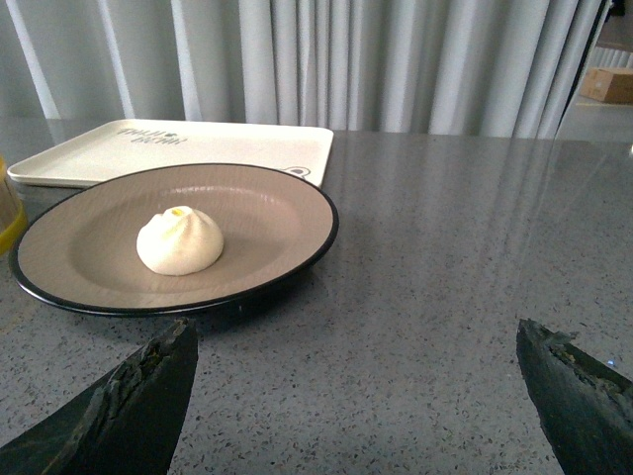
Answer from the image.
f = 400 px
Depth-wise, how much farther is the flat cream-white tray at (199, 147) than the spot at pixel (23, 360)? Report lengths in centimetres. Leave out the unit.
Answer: 36.1
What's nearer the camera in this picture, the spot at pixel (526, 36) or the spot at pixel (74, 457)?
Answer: spot at pixel (74, 457)
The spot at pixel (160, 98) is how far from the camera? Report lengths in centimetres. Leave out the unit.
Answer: 72.4
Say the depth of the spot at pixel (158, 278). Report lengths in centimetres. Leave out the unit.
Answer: 27.3
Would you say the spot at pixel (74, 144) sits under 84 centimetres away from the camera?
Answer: Yes
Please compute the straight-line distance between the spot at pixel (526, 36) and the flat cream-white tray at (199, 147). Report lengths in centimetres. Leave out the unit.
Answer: 53.4
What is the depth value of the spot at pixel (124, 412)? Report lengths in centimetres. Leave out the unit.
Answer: 6.8
